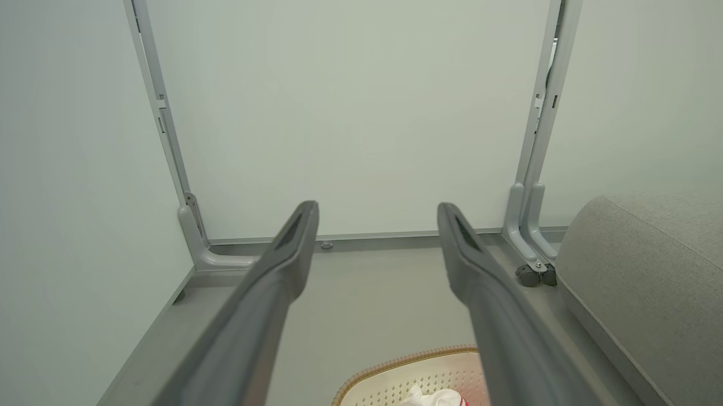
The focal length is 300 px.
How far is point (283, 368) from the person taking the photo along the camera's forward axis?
62.6 cm

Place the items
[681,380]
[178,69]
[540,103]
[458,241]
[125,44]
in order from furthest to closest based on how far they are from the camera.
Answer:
[540,103] > [178,69] > [125,44] > [681,380] > [458,241]

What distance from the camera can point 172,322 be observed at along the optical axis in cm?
74.4

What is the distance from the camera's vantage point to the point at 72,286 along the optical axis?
0.442 metres

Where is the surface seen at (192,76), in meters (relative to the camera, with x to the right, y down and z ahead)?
(-0.407, -0.305, 0.712)

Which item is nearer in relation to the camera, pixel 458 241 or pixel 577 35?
pixel 458 241

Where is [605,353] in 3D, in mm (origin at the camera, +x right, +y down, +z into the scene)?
(490, 305, 578)

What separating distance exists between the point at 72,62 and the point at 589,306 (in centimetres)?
101.0

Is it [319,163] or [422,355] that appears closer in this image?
[422,355]

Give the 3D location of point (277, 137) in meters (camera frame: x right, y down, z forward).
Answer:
(-0.221, -0.174, 0.793)

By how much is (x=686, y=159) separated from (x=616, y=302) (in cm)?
73.3

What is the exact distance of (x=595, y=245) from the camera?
0.585m

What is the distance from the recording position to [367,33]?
0.696m

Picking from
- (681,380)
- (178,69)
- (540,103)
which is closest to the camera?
(681,380)

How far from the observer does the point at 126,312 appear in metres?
0.553

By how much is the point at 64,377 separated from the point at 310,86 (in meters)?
0.701

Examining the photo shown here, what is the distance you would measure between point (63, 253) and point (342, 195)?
0.595m

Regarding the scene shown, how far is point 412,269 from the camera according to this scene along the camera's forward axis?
903 mm

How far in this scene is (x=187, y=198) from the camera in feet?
2.764

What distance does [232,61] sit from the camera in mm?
705

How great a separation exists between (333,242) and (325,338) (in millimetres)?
378

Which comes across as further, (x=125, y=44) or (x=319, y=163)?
(x=319, y=163)

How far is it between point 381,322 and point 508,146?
0.597m
